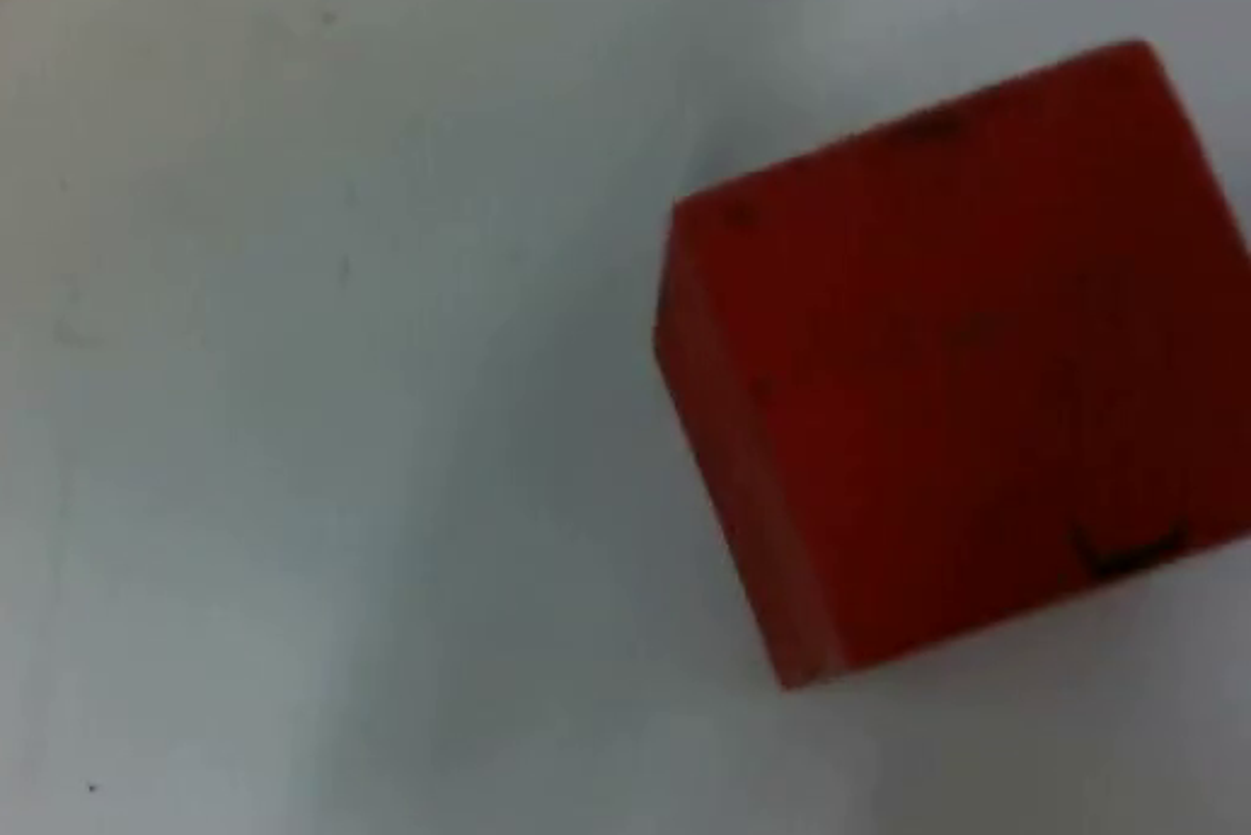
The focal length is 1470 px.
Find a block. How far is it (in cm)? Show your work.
Pixel: (959, 352)
Edge pixels: (888, 124), (1057, 600)
Size in pixels = sqrt((1057 - 888)^2 + (600 - 124)^2) = 505 px
Physical size ≈ 4.9 cm
Depth = focal length * physical size / size in pixels = 1470 * 4.9 / 505 = 14.3 cm
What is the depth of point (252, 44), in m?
0.205
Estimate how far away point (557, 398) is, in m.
0.194
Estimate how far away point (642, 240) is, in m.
0.197
